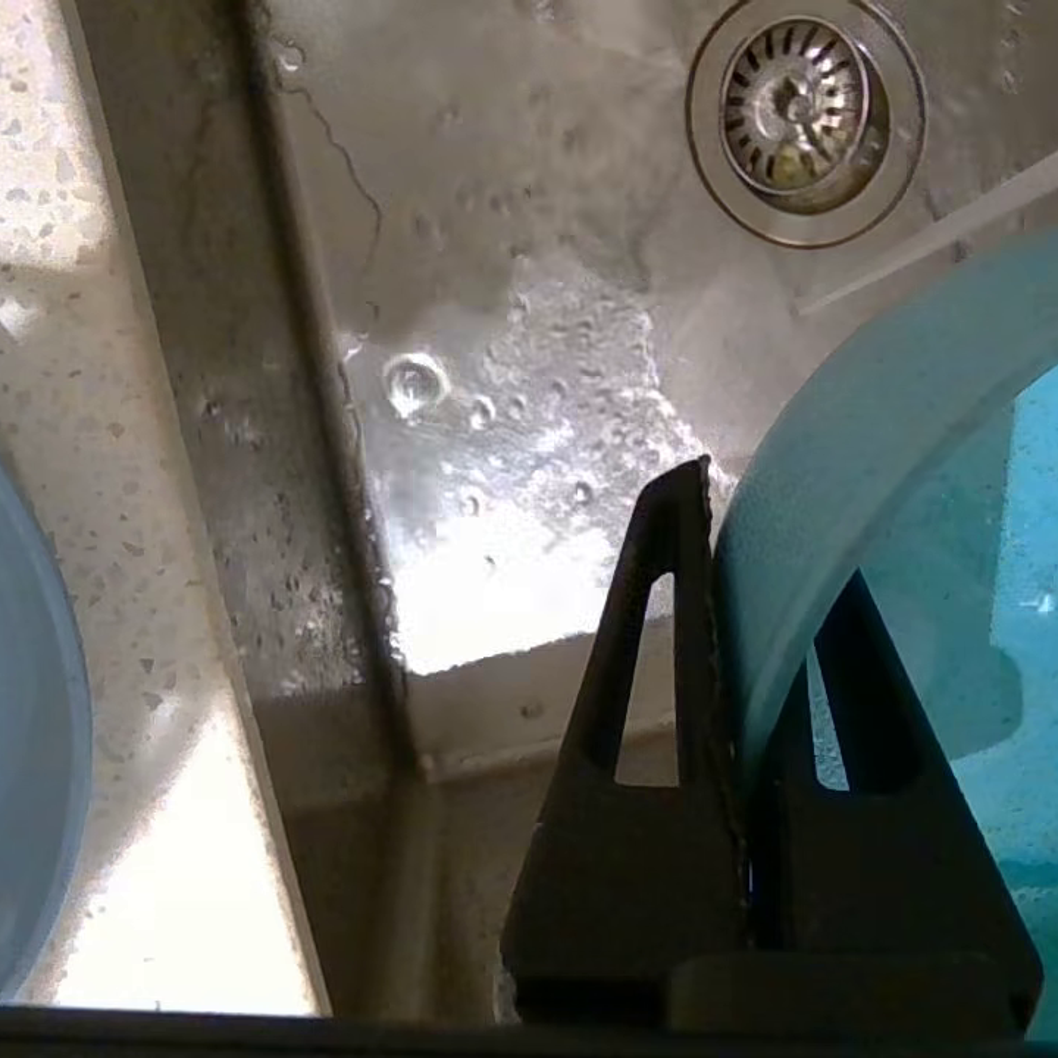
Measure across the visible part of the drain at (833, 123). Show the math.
Actual size: about 11.4 cm
Endpoints: (689, 123), (923, 123)
Apparent size = 923 - 689 = 234 px
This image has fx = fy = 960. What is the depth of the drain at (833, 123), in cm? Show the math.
Depth = focal length * actual size / apparent size = 960 * 11.4 / 234 = 46.8 cm
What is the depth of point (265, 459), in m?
0.284
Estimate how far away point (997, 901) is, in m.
0.073
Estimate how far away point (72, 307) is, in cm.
18.9
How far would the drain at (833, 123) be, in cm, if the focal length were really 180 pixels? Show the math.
Depth = focal length * actual size / apparent size = 180 * 11.4 / 234 = 8.8 cm
